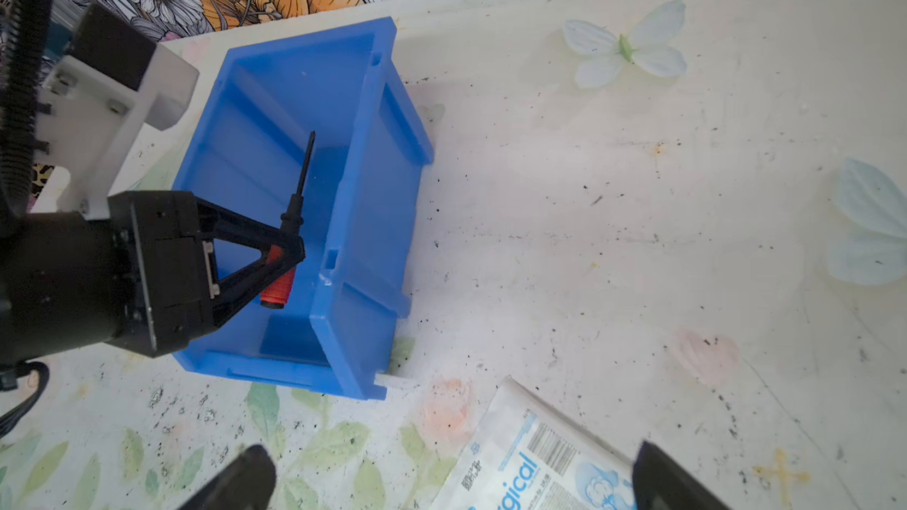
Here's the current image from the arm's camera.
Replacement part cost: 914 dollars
gripper has to go right for the white packet located at (526, 492)? Yes.
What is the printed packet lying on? The printed packet is lying on a pale surface decorated with flowers and leaves.
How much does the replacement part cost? The replacement part costs 914 dollars.
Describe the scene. A black robotic gripper holds a red and black screwdriver over an open blue plastic bin. The bin sits on a worn, whitish surface with faded flower and leaf designs. A white packet with blue print lies near the bottom edge, between two blurry dark fingertips.
Would moving the gripper 10 cm in its pointing direction leave it still before the white packet located at (526, 492)? No.
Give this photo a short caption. Robot gripper holding a screwdriver at a blue bin
